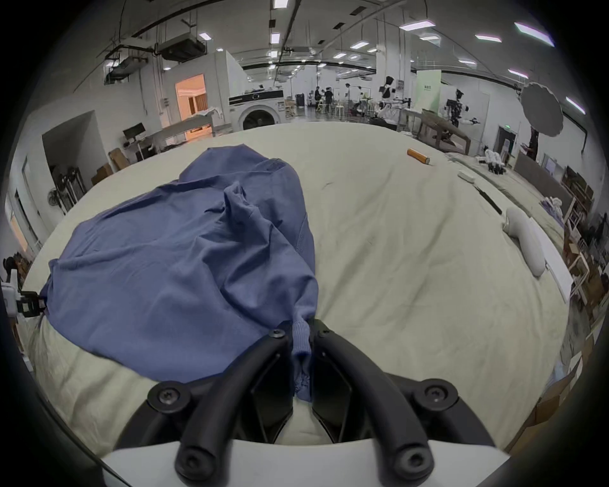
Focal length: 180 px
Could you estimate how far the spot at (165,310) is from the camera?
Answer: Somewhere near 0.161 m.
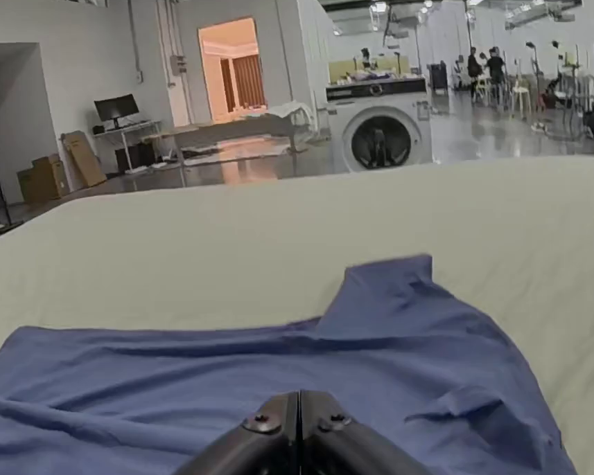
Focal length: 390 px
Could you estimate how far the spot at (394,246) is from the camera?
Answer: Somewhere near 0.638 m.
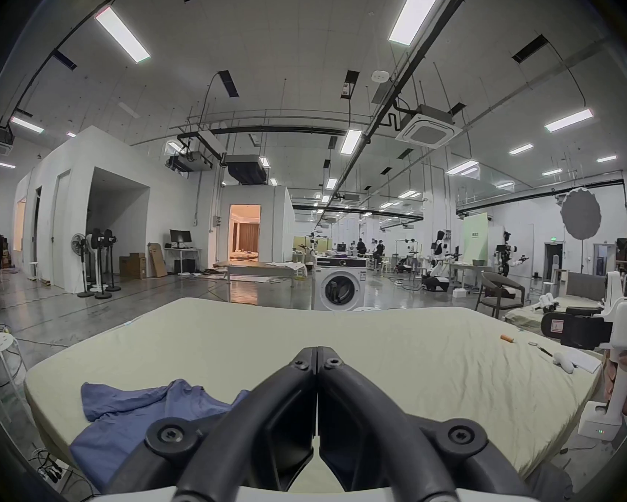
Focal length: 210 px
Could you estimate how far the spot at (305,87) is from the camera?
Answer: Somewhere near 4.648 m.
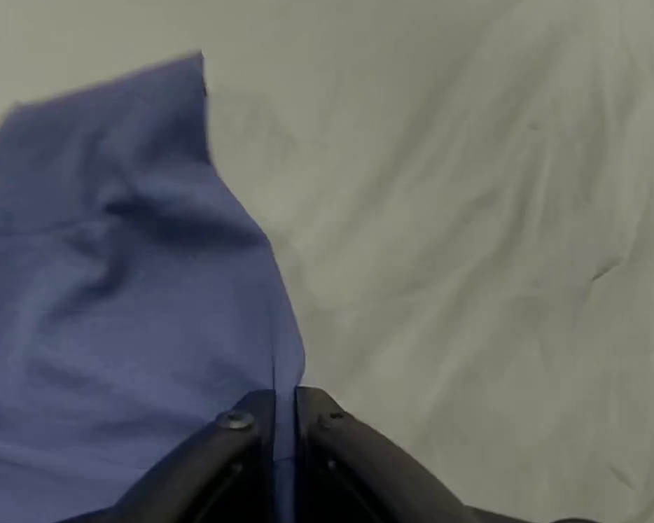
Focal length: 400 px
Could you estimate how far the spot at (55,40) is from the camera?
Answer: Somewhere near 0.200 m.
